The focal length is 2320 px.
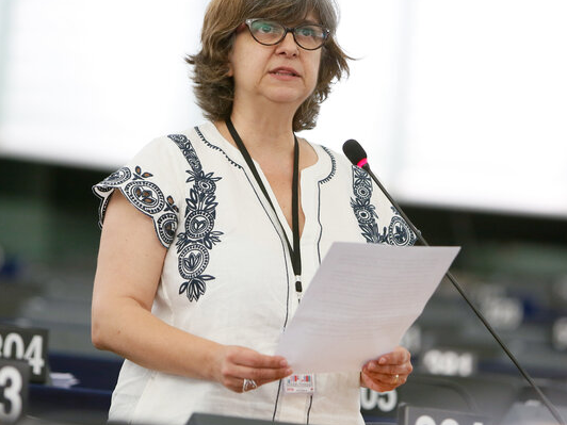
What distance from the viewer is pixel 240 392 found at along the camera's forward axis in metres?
3.55

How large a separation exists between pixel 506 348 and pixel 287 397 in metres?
0.37

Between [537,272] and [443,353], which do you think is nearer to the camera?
[443,353]

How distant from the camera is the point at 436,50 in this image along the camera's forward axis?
18592 millimetres

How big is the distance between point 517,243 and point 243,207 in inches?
622

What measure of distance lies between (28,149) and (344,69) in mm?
12995

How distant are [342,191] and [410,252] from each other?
92cm

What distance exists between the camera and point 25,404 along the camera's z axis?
3.67 metres

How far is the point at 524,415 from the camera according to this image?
487cm

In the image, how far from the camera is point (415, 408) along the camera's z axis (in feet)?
10.9

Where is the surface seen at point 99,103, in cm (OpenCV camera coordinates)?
(-140, -83, 1765)

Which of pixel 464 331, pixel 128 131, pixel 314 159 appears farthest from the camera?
pixel 128 131

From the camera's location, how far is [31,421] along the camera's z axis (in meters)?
1.86

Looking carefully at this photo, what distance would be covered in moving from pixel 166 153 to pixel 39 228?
581 inches

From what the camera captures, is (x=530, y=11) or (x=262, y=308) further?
(x=530, y=11)

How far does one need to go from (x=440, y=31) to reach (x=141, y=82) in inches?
101

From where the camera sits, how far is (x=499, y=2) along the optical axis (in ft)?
61.1

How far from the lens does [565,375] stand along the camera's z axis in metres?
8.26

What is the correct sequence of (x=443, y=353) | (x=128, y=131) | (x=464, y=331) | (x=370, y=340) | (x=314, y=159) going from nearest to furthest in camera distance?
(x=370, y=340), (x=314, y=159), (x=443, y=353), (x=464, y=331), (x=128, y=131)

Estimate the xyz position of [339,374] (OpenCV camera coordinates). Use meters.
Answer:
(0.09, 0.27, 3.89)

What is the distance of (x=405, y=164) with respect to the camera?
1856cm

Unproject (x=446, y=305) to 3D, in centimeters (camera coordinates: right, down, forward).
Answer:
(99, 56, 1408)

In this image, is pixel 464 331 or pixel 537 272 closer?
pixel 464 331
